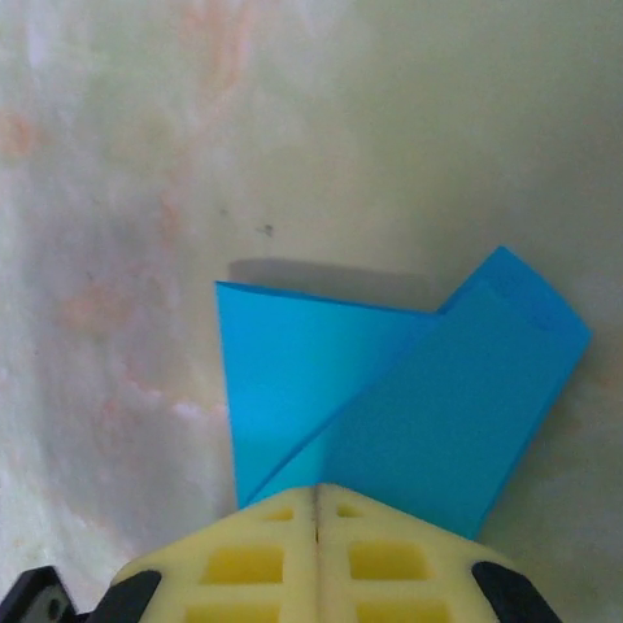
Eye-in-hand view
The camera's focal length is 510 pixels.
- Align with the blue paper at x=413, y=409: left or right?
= right
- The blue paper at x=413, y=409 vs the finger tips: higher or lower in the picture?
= higher
